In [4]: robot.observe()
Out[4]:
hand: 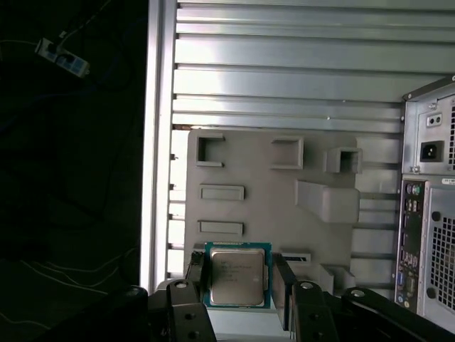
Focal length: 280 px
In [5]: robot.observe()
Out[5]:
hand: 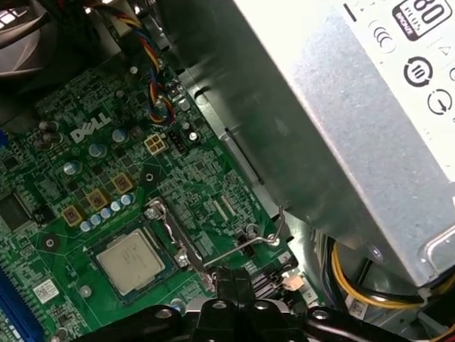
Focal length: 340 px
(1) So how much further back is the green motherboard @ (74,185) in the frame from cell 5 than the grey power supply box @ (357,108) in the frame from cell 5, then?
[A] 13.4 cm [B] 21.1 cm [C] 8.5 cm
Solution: [A]
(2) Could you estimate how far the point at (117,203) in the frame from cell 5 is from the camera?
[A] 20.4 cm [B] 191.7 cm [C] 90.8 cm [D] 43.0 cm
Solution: [A]
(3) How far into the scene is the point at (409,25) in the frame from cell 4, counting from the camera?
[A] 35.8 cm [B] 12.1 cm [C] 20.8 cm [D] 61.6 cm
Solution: [A]
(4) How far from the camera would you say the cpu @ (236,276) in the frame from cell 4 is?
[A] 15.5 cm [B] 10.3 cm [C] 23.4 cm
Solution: [A]
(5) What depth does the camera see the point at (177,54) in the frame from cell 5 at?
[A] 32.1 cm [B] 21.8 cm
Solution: [B]
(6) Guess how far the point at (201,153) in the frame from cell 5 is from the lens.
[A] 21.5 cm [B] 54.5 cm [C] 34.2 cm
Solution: [A]
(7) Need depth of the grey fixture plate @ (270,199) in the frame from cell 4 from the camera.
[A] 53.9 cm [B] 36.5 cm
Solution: [B]
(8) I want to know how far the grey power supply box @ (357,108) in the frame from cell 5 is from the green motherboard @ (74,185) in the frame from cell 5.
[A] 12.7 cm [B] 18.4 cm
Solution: [B]
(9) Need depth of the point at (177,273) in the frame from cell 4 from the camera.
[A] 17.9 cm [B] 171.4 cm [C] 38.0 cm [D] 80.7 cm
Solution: [C]
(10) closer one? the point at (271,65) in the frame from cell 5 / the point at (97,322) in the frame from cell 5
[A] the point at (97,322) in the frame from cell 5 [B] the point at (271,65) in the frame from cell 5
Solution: [B]
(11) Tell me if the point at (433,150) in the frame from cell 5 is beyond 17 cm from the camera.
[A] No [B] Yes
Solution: [A]
